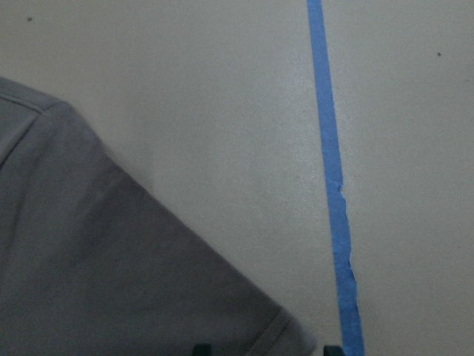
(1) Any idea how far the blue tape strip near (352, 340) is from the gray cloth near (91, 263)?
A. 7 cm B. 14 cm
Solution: B
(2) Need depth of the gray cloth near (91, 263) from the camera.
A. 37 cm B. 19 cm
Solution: B
